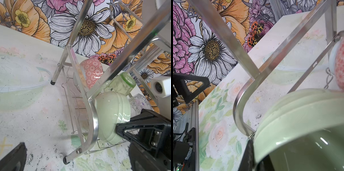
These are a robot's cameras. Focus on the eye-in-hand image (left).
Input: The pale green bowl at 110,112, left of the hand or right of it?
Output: right
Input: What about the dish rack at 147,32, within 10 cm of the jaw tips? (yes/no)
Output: no
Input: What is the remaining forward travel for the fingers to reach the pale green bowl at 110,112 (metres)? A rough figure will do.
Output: 0.10 m
